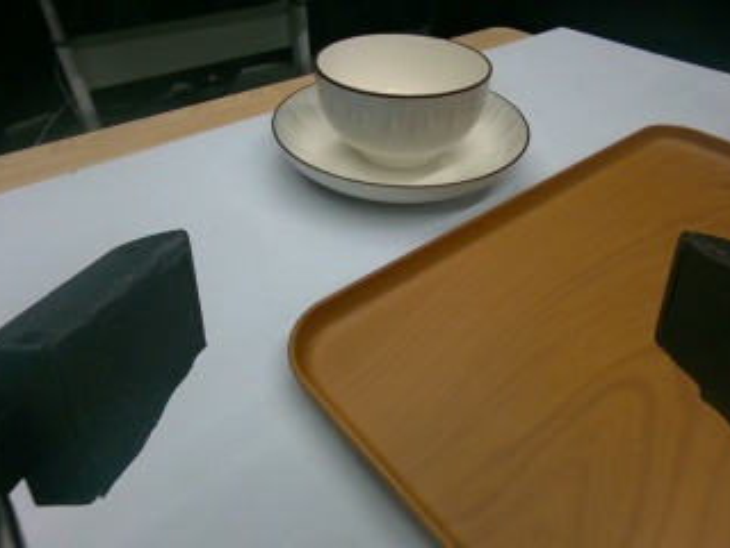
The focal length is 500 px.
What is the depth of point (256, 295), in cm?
25.6
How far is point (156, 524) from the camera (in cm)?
16.9
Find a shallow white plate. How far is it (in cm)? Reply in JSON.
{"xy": [409, 188], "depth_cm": 28.8}
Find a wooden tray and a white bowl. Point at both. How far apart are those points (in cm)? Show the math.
Wooden tray: at (482, 366), depth ~ 22.7 cm
White bowl: at (402, 83), depth ~ 37.4 cm
Gap in the image plane ~ 19.0 cm
Depth gap = 37.4 - 22.7 = 14.7 cm
Distance = sqrt(gap in the image plane**2 + depth gap**2) = sqrt(19.0**2 + 14.7**2) = 24.0 cm
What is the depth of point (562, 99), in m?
0.474
